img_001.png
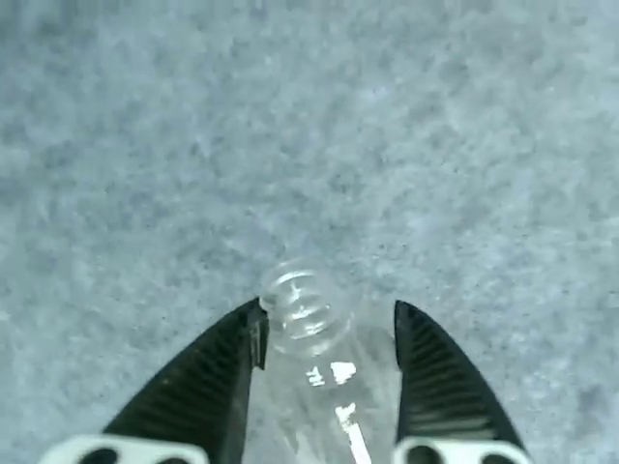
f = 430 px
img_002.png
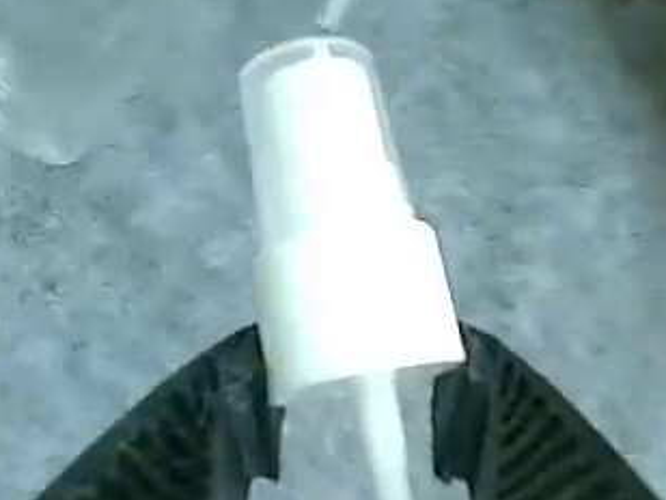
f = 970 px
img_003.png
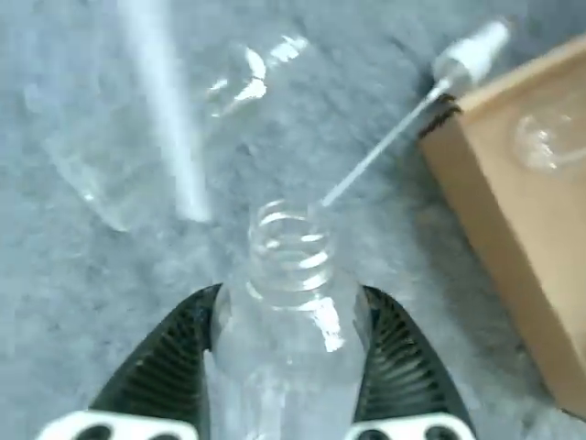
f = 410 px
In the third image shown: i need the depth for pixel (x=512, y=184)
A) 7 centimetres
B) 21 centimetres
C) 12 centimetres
B
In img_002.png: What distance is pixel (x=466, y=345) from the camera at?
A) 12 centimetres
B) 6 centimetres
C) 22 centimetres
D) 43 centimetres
A
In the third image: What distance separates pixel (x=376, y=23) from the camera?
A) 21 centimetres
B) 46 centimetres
A
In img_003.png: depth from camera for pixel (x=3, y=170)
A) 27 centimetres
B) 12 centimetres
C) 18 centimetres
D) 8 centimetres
C
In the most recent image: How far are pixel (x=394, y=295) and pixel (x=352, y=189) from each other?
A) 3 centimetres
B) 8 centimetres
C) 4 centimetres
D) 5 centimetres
D
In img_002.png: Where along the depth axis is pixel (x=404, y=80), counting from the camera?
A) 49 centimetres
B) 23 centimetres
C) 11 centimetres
B
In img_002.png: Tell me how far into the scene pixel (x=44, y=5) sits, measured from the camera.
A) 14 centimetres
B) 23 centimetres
B
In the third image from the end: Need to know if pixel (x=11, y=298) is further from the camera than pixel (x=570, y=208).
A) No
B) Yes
B
